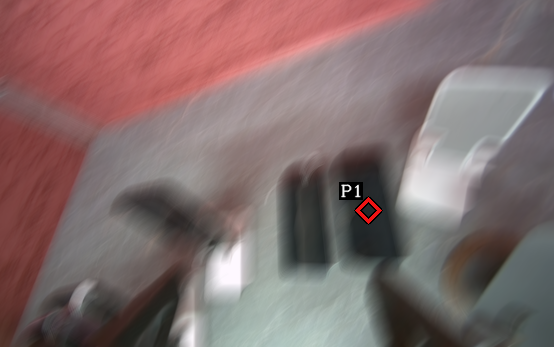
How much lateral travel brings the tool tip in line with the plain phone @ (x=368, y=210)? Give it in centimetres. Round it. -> 13 cm to the right
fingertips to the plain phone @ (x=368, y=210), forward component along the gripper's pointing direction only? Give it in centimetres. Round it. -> around 15 cm
